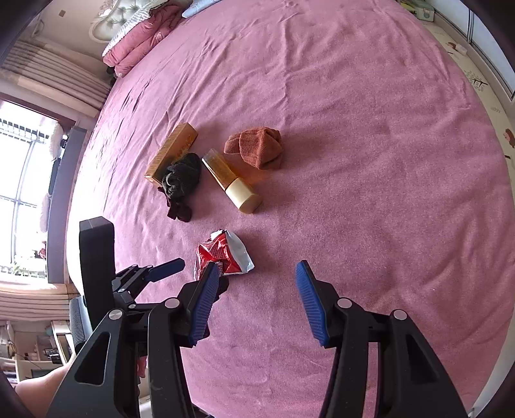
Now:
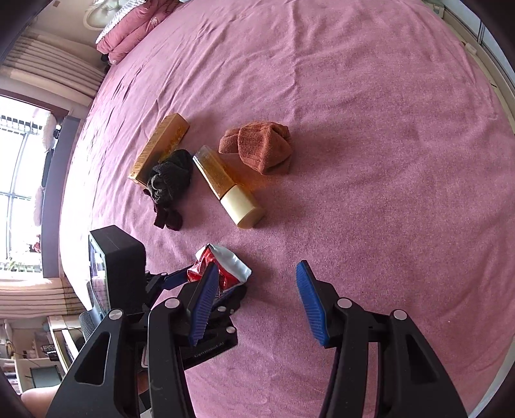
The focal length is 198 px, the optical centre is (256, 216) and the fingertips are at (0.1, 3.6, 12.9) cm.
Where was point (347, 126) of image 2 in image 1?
[327, 127]
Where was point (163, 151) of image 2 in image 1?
[175, 155]
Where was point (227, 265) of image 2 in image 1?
[230, 247]
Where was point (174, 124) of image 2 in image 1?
[185, 132]
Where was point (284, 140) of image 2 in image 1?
[275, 141]
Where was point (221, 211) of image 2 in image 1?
[226, 201]
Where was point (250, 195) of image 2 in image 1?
[249, 186]
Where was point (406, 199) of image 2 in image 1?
[378, 182]
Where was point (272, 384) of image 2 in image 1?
[271, 359]
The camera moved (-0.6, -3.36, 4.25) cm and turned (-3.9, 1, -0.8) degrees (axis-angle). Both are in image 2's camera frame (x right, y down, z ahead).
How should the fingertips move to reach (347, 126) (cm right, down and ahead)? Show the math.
Match in image 1: (327, 127)
Lens distortion: too large to triangulate
Estimated depth ≈ 17.6 cm
Right of the camera ≈ 9.5 cm
Down from the camera ≈ -9.4 cm
Offset = (right, down, depth) - fingertips = (9.5, -9.4, 17.6) - (0.1, 3.6, 12.9) = (9.4, -13.0, 4.7) cm
If I closed now, would that point be between the fingertips? no
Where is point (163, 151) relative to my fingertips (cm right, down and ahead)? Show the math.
Match in image 1: (175, 155)
Lens distortion: too large to triangulate
Estimated depth ≈ 26.5 cm
Right of the camera ≈ -14.1 cm
Down from the camera ≈ -9.9 cm
Offset = (right, down, depth) - fingertips = (-14.1, -9.9, 26.5) - (0.1, 3.6, 12.9) = (-14.2, -13.5, 13.6) cm
If I closed now, would that point be between the fingertips? no
